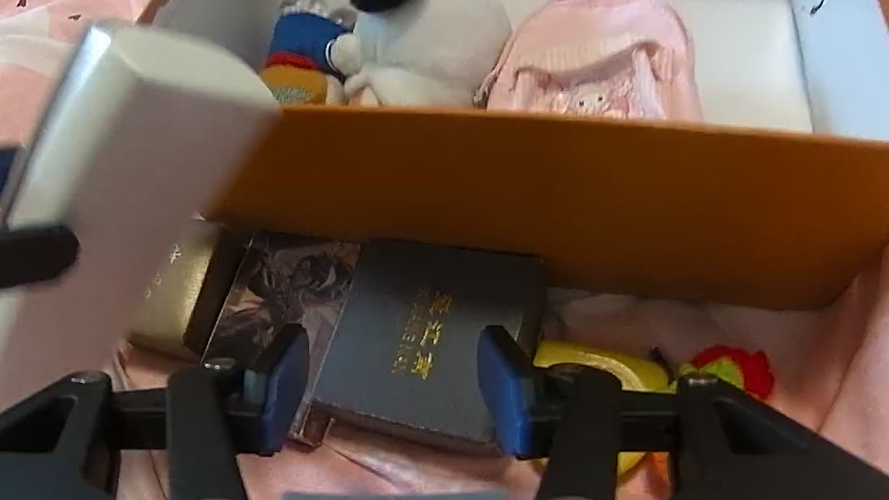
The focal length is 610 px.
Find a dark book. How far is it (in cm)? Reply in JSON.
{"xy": [437, 338], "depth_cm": 21.2}
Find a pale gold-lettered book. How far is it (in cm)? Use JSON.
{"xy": [177, 287], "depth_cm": 24.8}
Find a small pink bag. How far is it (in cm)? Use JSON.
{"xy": [600, 51], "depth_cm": 22.1}
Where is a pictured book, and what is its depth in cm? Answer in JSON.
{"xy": [283, 287], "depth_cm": 25.7}
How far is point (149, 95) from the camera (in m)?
0.123
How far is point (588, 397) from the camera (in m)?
0.086
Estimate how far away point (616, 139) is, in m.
0.148
